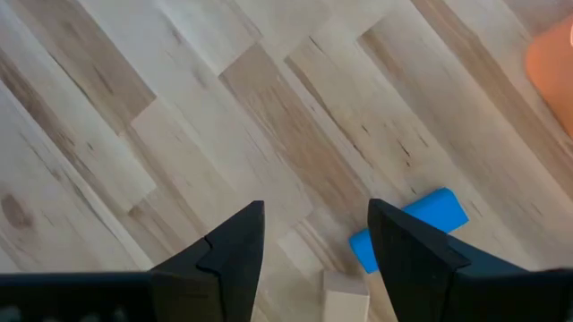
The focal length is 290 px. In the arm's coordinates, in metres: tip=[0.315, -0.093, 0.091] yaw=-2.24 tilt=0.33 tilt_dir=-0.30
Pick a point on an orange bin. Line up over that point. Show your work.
Orange bin: pixel (550, 53)
Going straight down, the gripper lands at: (324, 179)
Offset right in the picture: about 0.133 m
Offset up in the picture: about 0.080 m
Picture right, in the arm's axes = (cos(yaw), sin(yaw)) = (cos(-2.24), sin(-2.24)) = (-0.620, -0.784)
Picture up, in the arm's axes = (-sin(yaw), cos(yaw)) = (0.784, -0.620)
Move = offset right * picture right + offset up * picture up = 0.133 * (-0.620, -0.784) + 0.080 * (0.784, -0.620) = (-0.020, -0.154) m
Target = tip + move = (0.315, -0.093) + (-0.020, -0.154) = (0.295, -0.247) m
Length of the move = sqrt((-0.020)^2 + (-0.154)^2) = 0.155 m
Lined up to begin with (within 0.02 m)? 0.155 >= 0.02, so no
